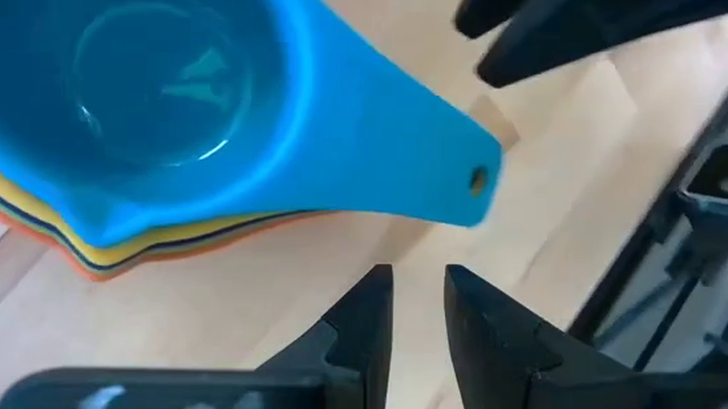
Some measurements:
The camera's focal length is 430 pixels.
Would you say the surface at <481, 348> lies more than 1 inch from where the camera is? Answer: yes
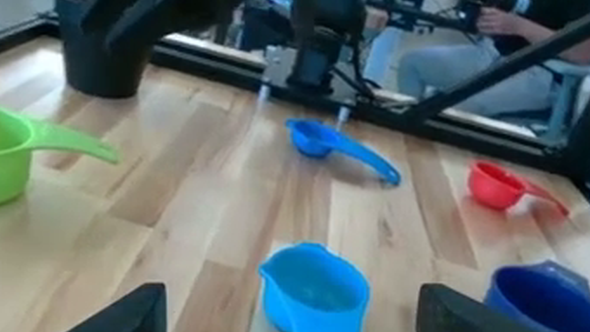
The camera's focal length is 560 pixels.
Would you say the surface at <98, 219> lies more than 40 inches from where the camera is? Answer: no
